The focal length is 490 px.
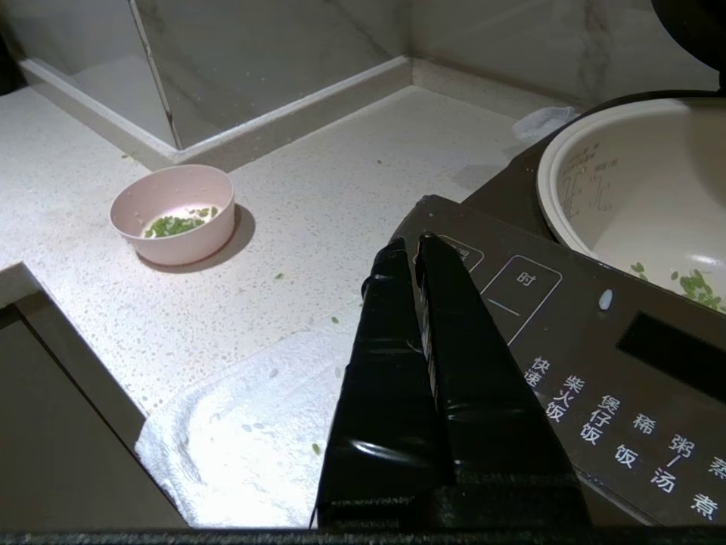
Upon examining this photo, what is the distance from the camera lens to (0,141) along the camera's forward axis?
686 mm

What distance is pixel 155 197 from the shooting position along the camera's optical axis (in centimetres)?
51.9

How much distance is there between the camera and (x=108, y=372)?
1.295ft

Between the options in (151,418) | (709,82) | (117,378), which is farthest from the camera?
(709,82)

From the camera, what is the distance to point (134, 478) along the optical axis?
0.764 m

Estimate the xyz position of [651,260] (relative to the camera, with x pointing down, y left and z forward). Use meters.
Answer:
(-0.009, -0.217, 0.355)

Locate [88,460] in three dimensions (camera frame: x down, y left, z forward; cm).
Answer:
(26.3, 38.3, 68.8)

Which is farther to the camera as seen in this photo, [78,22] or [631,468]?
[78,22]

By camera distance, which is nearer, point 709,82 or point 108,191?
point 709,82

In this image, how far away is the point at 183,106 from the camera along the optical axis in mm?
536

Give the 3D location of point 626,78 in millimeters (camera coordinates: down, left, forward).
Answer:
(-229, -311, 559)

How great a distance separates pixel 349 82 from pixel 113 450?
629mm

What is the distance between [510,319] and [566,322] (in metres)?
0.017

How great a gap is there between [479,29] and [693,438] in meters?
0.662

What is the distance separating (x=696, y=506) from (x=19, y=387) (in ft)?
2.178

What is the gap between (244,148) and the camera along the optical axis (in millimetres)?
602

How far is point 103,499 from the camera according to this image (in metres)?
0.740

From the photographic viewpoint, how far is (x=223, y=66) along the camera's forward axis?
54.8 centimetres

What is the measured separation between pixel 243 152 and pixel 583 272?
0.516 meters

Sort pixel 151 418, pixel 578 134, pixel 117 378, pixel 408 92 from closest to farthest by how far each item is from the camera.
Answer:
1. pixel 578 134
2. pixel 151 418
3. pixel 117 378
4. pixel 408 92

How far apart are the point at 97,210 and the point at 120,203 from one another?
9.1cm

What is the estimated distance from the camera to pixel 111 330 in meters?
0.424

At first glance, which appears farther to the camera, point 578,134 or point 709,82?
point 709,82
